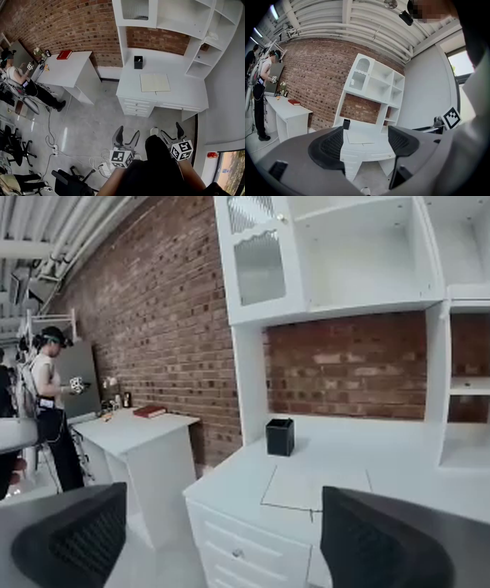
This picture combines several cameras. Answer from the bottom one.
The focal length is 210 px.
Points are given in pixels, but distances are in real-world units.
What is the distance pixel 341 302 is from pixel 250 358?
0.445 metres

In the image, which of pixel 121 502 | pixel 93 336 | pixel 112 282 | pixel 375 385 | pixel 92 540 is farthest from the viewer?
pixel 93 336

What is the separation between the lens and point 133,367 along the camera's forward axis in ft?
5.913

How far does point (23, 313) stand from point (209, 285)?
12.590 feet

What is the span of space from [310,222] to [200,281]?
2.628 ft

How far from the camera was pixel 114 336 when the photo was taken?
1.885 meters

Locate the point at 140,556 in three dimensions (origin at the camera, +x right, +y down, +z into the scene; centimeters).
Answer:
(-63.1, 105.3, 109.5)

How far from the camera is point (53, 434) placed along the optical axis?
3.737 feet

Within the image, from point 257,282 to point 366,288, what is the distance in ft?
1.438

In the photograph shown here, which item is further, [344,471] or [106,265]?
[106,265]

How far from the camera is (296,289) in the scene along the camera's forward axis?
659mm

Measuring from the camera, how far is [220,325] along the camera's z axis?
1.230 metres

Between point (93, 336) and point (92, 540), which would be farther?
point (93, 336)

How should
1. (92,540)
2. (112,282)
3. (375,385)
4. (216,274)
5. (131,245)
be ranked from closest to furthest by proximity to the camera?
(92,540)
(375,385)
(216,274)
(131,245)
(112,282)

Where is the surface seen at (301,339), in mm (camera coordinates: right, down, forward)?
(276, -247, 1013)

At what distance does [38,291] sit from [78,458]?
9.325 ft

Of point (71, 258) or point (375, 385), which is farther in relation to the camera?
point (71, 258)

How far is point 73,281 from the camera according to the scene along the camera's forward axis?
2275 mm

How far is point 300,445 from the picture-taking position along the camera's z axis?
881 millimetres

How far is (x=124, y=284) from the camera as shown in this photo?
1645 millimetres

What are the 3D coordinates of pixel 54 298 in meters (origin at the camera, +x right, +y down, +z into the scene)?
(-3.413, -1.704, 2.855)

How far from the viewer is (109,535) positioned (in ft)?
0.212

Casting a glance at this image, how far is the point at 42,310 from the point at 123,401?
9.263 ft
